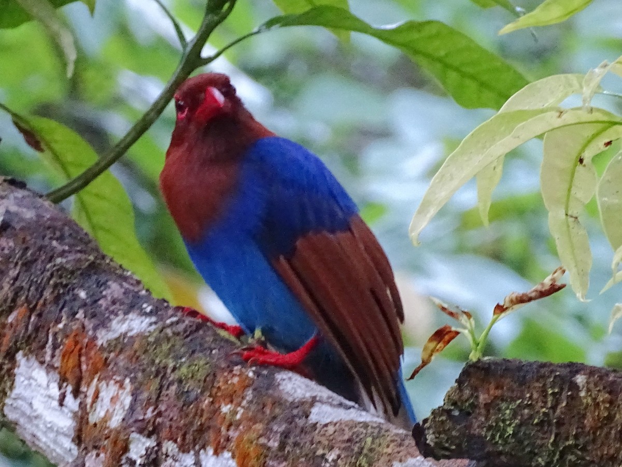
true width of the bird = 3.8 in
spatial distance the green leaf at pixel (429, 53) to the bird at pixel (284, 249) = 5.4 in
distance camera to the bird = 24.0 in
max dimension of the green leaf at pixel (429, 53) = 5.8 in
